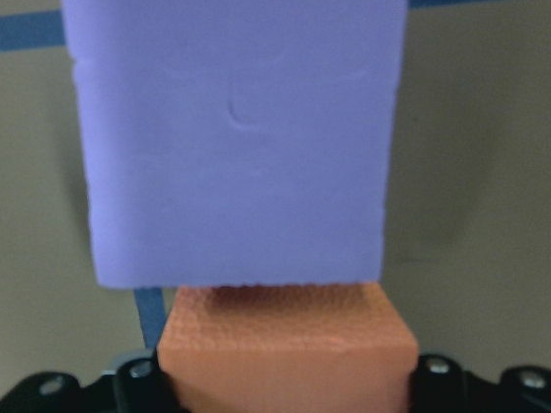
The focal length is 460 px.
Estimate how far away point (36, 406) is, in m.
0.095
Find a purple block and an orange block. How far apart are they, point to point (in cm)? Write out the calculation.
Purple block: pixel (235, 123), depth: about 8.4 cm
Orange block: pixel (288, 355), depth: about 9.9 cm
Difference in the image plane: about 4.8 cm
Depth difference = 9.9 - 8.4 = 1.5 cm
Total distance = sqrt(difference in the image plane^2 + depth difference^2) = sqrt(4.8^2 + 1.5^2) = 5.0 cm
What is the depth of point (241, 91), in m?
0.082
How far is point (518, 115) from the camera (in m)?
0.145
